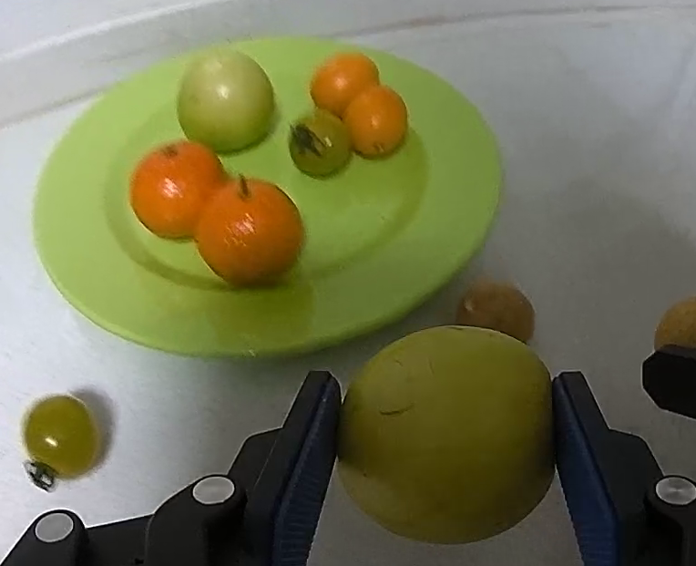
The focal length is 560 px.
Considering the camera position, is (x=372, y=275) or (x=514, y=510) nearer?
(x=514, y=510)

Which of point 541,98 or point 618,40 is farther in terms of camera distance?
point 618,40

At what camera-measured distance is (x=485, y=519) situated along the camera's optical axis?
10.3cm

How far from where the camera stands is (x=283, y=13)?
341mm

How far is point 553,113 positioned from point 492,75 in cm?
5.3

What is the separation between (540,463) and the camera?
0.105 meters

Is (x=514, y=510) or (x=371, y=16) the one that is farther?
(x=371, y=16)

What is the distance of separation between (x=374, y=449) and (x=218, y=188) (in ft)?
0.489

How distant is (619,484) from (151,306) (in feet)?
0.561

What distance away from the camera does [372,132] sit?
0.258 meters

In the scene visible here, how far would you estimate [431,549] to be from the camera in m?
0.160

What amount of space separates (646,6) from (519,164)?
0.338 m

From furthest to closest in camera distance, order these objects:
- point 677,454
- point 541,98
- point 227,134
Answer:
1. point 541,98
2. point 227,134
3. point 677,454

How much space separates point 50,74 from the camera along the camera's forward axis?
0.997 ft

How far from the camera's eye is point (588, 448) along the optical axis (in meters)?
0.089

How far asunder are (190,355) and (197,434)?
2.7 cm

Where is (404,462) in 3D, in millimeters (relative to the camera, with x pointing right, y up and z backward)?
(10, -35, -104)

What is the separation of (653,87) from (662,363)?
0.999 ft

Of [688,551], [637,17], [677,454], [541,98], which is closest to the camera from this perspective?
[688,551]

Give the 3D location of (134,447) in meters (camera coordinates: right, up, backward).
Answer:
(-0.076, -0.058, -0.182)

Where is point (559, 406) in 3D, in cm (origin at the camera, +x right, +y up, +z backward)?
(4.2, -2.6, -10.7)

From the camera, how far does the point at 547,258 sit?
237mm

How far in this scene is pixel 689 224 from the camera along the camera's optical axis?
25.3 centimetres
